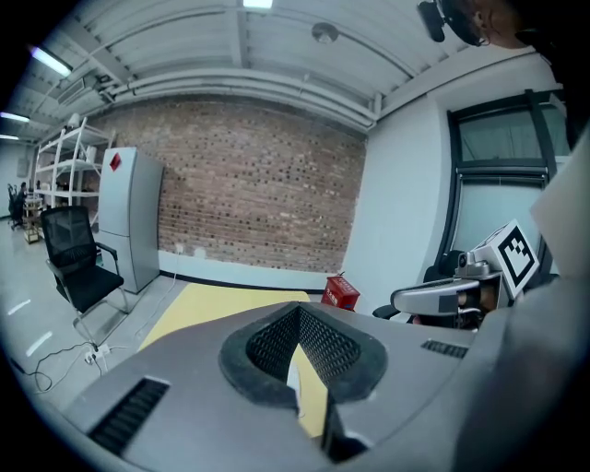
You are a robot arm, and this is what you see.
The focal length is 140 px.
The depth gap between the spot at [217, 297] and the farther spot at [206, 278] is 3.5 ft.
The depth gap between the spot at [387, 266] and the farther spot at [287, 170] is 1.0 ft.
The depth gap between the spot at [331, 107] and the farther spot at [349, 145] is 1.3 ft.
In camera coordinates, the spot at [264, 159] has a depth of 4.8 ft.
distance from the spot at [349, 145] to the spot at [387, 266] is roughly 5.3 ft
